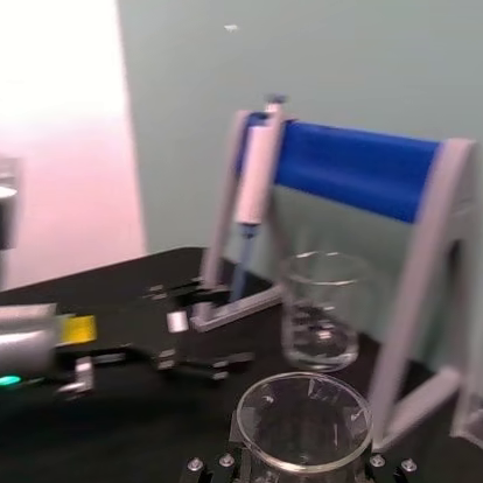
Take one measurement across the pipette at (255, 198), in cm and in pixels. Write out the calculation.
Actual span ≈ 3.3 cm
Edge pixels: (238, 195), (268, 201)
Span in pixels = √((268 − 238)² + (201 − 195)²) = 31 px
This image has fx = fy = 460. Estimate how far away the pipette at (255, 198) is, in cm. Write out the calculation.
Depth = focal length × actual span / span in pixels = 460 × 3.3 / 31 = 49.0 cm
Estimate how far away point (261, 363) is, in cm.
54.2
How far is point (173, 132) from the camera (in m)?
0.88
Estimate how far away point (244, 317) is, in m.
0.64
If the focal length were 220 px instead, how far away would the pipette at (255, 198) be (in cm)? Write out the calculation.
Depth = focal length × actual span / span in pixels = 220 × 3.3 / 31 = 23.4 cm
